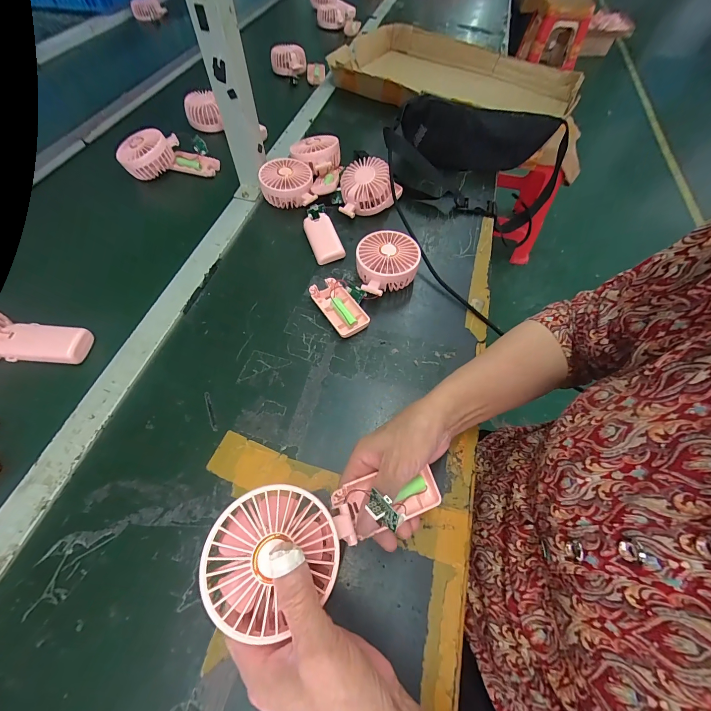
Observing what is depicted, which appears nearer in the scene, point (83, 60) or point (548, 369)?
point (548, 369)

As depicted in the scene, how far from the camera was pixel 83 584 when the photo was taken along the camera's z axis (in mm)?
278

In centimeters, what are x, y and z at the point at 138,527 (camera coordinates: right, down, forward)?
(-20.6, 16.4, 30.0)

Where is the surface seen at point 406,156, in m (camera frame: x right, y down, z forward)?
(0.083, -0.323, 0.512)

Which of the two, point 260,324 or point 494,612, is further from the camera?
point 260,324

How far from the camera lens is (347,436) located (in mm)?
345

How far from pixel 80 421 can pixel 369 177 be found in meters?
0.505

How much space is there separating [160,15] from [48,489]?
1.476 meters

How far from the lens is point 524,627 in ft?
0.865

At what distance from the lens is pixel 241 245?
0.503 meters

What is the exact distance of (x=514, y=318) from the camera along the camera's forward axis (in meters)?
1.448

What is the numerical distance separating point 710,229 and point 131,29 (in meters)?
1.632

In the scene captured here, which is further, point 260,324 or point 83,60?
point 83,60

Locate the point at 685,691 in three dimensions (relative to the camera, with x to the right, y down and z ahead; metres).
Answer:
(0.157, 0.160, 0.150)

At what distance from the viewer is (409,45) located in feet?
2.837

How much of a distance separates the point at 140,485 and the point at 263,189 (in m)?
0.466

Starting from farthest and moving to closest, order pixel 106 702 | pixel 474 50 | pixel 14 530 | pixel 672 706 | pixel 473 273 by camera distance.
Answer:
1. pixel 474 50
2. pixel 473 273
3. pixel 14 530
4. pixel 106 702
5. pixel 672 706

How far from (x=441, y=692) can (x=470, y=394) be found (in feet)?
0.763

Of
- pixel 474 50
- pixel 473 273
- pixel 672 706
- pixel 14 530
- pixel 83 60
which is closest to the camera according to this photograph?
pixel 672 706

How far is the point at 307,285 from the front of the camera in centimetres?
45.8

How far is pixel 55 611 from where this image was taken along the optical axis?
268 millimetres

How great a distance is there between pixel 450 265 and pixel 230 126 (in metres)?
0.394

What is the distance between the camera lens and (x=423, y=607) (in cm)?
27.2
